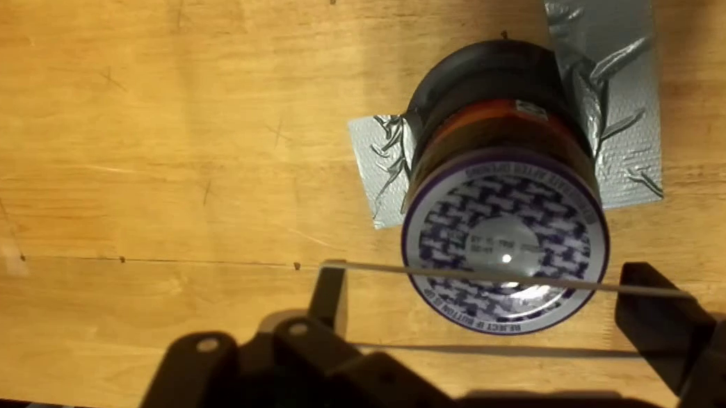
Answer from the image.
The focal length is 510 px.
Input: Estimate, in the real 3D scene, the distance from point column 149, row 377 to the spot located at column 503, row 211. Use centimeters.
Output: Roughly 36.8 centimetres in a straight line.
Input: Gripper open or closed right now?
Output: open, fingers wide apart
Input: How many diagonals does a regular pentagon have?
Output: A regular pentagon has five diagonals.
Input: quick check: the spot located at column 503, row 211 or point column 39, row 37 closer to cam?
Output: The spot located at column 503, row 211 is closer to the camera.
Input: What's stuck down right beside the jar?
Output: strips of silver tape
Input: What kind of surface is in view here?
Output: It's a light, yellowish wooden surface with a few scratches and dark specks.
